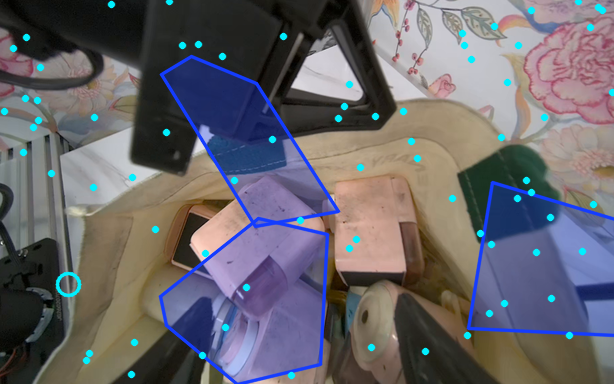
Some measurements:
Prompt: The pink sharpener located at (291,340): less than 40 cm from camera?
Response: Yes

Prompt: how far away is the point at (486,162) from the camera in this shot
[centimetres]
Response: About 12.7 cm

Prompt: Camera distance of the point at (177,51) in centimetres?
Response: About 6.0 cm

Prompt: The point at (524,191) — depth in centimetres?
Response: About 11.3 cm

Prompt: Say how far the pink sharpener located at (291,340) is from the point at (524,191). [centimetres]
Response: About 16.5 cm

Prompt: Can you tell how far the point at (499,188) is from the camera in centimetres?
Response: About 12.4 cm

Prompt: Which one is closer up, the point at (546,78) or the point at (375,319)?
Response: The point at (375,319)

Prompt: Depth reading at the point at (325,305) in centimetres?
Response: About 19.5 cm

